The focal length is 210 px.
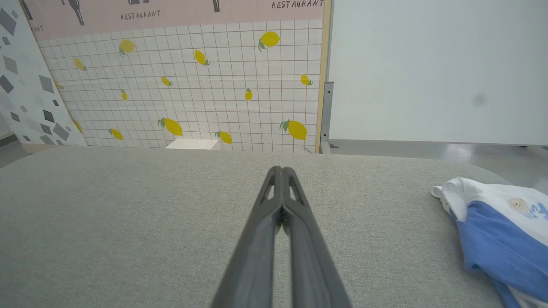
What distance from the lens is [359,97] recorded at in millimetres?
982

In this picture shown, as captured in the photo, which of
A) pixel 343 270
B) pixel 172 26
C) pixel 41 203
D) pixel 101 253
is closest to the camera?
pixel 343 270

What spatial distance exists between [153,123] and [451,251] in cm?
114.7

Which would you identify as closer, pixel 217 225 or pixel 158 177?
pixel 217 225

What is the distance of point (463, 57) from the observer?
0.836 metres

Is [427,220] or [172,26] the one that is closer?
[427,220]

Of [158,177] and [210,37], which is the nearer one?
[158,177]

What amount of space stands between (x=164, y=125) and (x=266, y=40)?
632 millimetres

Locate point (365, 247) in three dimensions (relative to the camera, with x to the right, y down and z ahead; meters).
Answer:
(0.097, 0.099, 0.222)

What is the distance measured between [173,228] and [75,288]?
0.103m

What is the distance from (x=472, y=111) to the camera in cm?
93.0

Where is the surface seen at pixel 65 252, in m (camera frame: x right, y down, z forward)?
(-0.241, 0.113, 0.230)

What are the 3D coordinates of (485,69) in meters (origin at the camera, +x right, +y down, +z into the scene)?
(0.888, -0.354, 0.843)

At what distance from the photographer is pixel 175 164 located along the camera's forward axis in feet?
1.313

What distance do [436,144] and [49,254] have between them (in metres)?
1.352

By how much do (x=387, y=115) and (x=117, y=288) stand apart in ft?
3.632

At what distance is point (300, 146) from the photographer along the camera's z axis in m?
0.946

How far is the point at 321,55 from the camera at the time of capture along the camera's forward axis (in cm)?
76.4

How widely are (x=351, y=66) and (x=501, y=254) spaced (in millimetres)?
898

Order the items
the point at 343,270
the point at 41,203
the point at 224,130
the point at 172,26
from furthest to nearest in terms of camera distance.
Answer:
the point at 224,130 > the point at 172,26 > the point at 41,203 > the point at 343,270

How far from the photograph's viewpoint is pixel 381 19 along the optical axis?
2.686 feet

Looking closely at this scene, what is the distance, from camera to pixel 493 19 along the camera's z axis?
0.754 m

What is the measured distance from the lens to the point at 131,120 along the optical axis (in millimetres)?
1034
